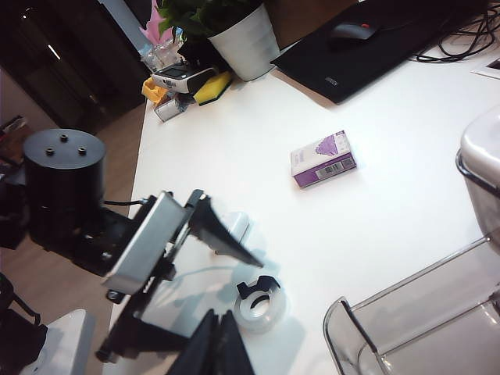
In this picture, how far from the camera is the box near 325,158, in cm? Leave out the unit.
41.5
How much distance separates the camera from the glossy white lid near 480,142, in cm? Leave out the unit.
13.6
